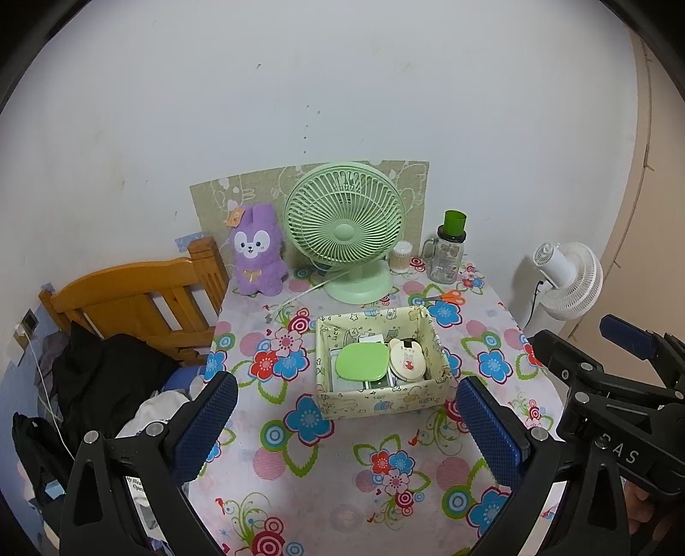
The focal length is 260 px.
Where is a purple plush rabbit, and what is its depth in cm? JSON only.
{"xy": [257, 257], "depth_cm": 57.9}
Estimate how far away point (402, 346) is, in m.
0.443
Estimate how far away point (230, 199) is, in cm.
56.7
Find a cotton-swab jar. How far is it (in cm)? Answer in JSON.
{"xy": [403, 257], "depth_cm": 65.6}
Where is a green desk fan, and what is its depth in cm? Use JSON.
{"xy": [347, 227], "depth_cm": 42.9}
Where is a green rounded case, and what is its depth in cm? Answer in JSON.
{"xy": [361, 362], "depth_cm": 42.3}
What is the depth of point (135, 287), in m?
0.623
